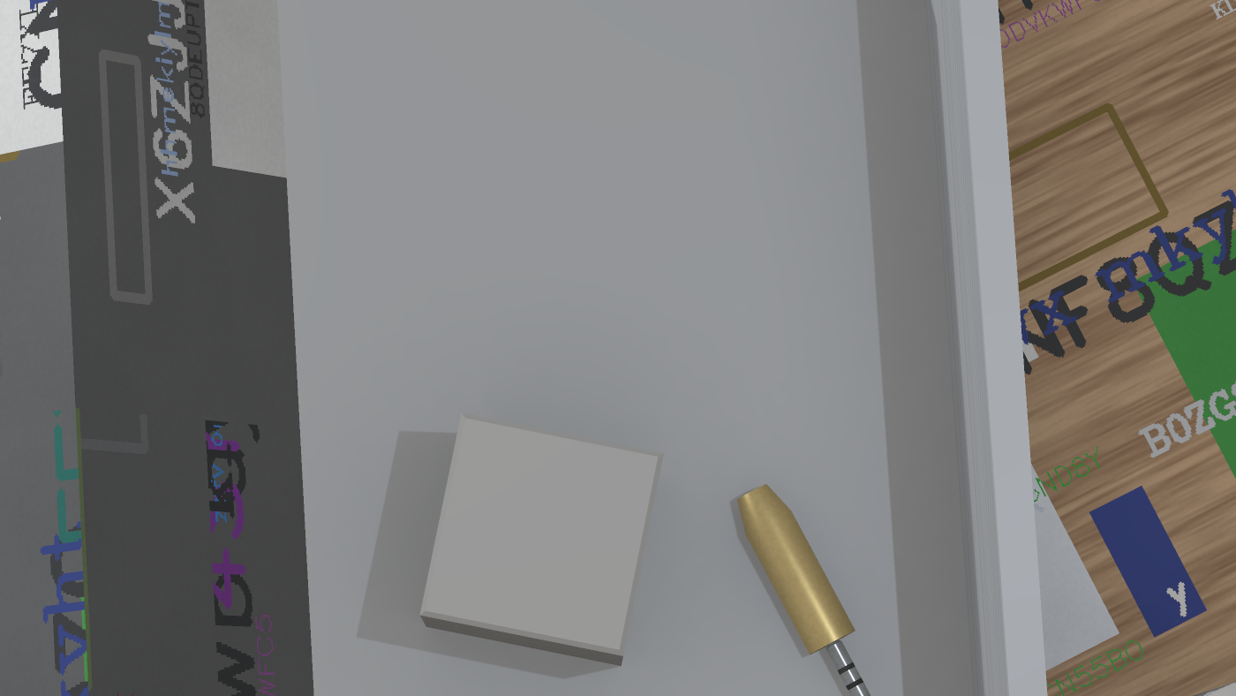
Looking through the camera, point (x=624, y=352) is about 90 centimetres away.
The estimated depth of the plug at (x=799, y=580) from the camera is 89 centimetres.
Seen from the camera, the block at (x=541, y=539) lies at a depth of 86 centimetres.
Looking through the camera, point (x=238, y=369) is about 78 centimetres away.
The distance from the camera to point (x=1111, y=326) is 91 centimetres.
